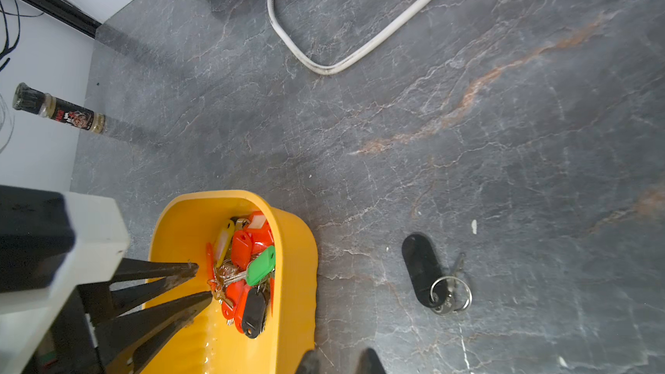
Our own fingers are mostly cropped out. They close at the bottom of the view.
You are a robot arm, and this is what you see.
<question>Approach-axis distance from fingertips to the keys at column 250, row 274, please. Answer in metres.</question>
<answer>0.128 metres ahead.</answer>
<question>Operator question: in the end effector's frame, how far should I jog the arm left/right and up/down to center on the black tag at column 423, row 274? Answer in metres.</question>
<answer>It's 0.058 metres to the right and 0.033 metres down.</answer>
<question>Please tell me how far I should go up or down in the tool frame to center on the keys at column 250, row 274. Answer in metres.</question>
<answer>In gripper coordinates, the vertical correction needed to align with the keys at column 250, row 274 is 0.073 metres down.</answer>
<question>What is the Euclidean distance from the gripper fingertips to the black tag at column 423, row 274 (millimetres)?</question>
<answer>It measures 105 millimetres.</answer>
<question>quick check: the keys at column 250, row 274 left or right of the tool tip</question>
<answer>That's left.</answer>
